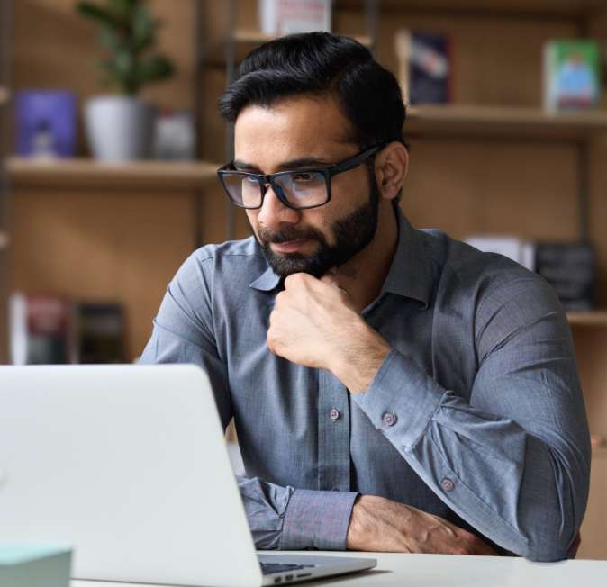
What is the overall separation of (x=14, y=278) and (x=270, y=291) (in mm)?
1595

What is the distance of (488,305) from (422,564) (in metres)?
0.48

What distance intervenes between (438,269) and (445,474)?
0.43m

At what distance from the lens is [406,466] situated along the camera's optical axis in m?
1.52

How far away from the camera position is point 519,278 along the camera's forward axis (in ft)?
5.08

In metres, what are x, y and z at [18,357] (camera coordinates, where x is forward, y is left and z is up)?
(2.90, 0.77, -0.17)

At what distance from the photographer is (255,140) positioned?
1515 mm

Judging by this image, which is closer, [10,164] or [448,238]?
[448,238]

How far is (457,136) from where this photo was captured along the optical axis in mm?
3229

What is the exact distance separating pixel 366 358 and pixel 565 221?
6.85ft

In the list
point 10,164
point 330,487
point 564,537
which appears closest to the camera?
point 564,537

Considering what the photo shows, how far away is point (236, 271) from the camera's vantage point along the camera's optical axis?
5.53 ft

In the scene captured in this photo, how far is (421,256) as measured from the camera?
1.64 m

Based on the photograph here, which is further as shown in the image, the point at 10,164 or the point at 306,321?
the point at 10,164

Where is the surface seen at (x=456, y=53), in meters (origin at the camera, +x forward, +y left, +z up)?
(3.21, -0.46, 0.72)

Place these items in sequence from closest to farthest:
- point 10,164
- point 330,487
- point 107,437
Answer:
point 107,437 < point 330,487 < point 10,164

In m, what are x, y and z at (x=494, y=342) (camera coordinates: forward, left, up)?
(1.49, -0.27, -0.07)

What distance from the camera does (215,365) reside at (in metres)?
1.63

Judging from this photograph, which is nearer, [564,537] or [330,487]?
[564,537]

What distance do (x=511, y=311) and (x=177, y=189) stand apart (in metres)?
1.80

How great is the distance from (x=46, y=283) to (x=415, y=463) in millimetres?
1993

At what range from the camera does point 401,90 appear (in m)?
1.70

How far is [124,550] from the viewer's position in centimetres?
99
